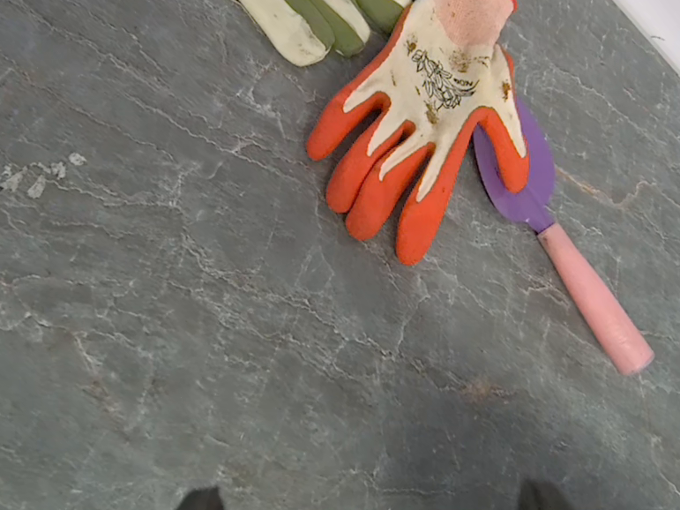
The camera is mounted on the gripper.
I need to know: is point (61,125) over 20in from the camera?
No.

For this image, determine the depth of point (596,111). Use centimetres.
The camera is 47.1cm from point (596,111).

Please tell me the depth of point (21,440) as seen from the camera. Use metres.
I'd estimate 0.263m.

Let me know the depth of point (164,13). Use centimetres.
It's roughly 31.9cm from the lens.

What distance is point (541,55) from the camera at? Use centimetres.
Looks like 45.3cm.

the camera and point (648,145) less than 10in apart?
No.

